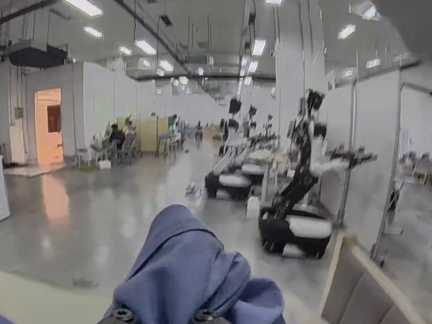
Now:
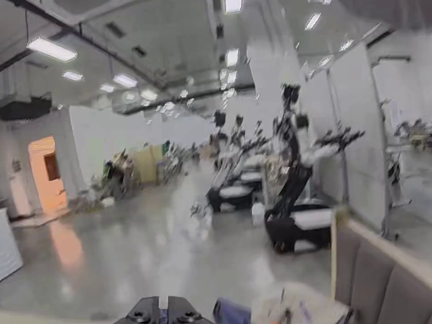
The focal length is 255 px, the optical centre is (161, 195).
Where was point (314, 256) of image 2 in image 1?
[301, 263]
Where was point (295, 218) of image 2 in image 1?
[290, 222]
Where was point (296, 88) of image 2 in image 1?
[321, 96]
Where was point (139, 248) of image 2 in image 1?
[126, 217]
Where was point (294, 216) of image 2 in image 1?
[290, 219]
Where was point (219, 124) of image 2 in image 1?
[233, 111]
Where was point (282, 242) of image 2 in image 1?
[272, 243]
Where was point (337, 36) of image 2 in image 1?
[368, 52]
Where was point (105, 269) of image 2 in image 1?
[92, 233]
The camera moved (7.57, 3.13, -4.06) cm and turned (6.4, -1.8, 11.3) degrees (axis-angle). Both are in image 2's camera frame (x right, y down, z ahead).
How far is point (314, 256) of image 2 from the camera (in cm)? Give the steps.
Same point in image 1: (301, 263)
Lens distortion: too large to triangulate
Depth ~ 197.4 cm
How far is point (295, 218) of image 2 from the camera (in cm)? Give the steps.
Same point in image 1: (290, 222)
Lens distortion: too large to triangulate
Depth ~ 207.4 cm
